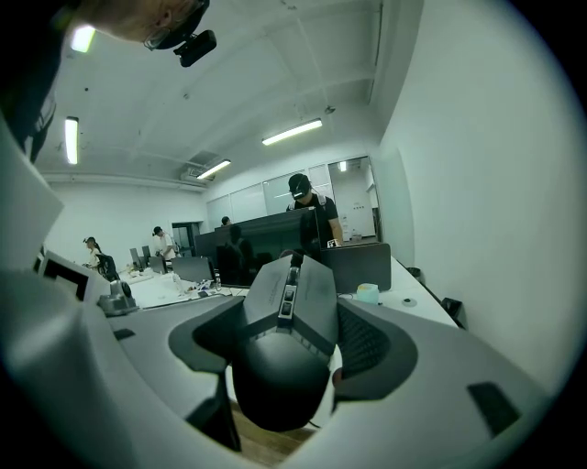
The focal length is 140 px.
[request] In this photo, does the spot at 281,161 lie less than 1.4 meters from the point the shot was taken from?
Options: No | Yes
[reply] No
[request] Say the depth of the spot at 308,214.
Options: 0.07 meters | 0.59 meters | 0.28 meters | 0.14 meters
[reply] 0.59 meters
[request] Does the spot at 337,116 lie beyond 1.5 meters of the camera?
Options: No | Yes
[reply] Yes
[request] Find the distance between the spot at 362,112 and the camera.
Options: 5.78 meters | 3.62 meters | 2.26 meters
[reply] 2.26 meters
[request] The spot at 337,131 and the spot at 368,257: which of them is farther from the lens?
Options: the spot at 337,131 | the spot at 368,257
[reply] the spot at 337,131
[request] So how far away from us is the spot at 347,109 in this picture?
Options: 1.13 meters | 2.36 meters | 4.94 meters | 0.54 meters
[reply] 2.36 meters
[request] In three-dimensional space, how far apart are the spot at 337,131 and the spot at 347,109?
Options: 0.32 meters | 0.61 meters
[reply] 0.61 meters
